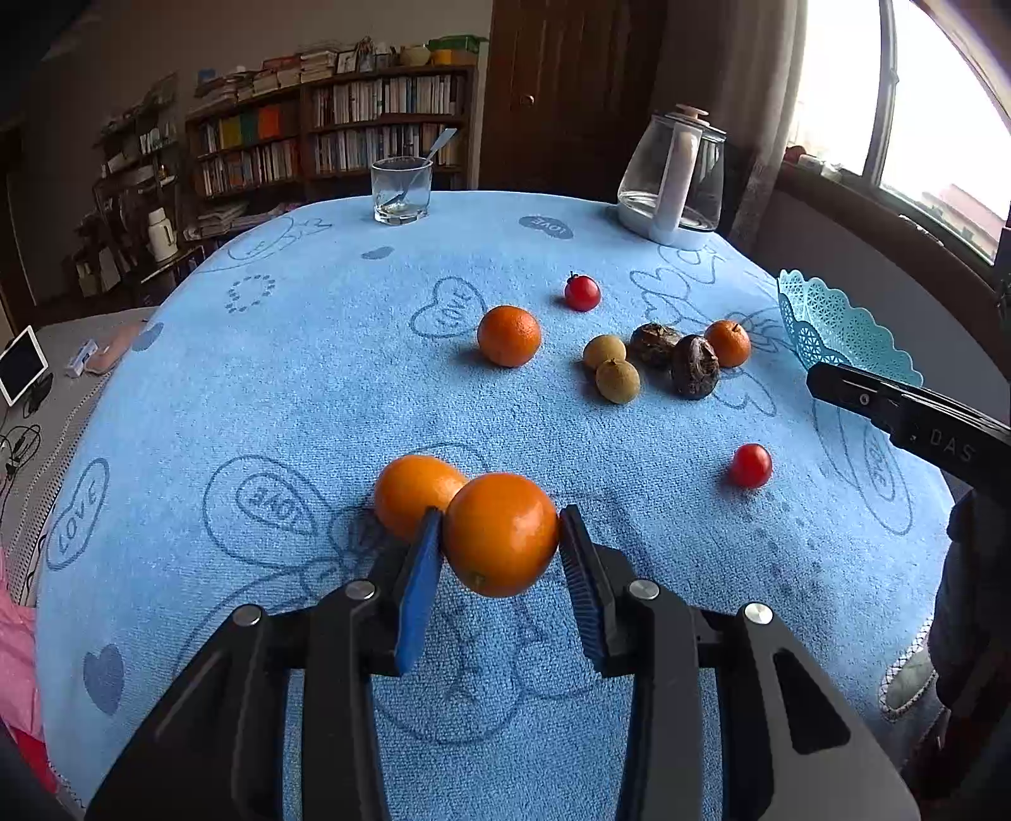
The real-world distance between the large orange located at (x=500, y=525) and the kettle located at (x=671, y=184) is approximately 0.436 m.
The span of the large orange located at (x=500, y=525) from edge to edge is 0.034 m.
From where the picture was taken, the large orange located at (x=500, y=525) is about 0.104 m away.
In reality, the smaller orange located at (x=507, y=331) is 0.038 m wide.
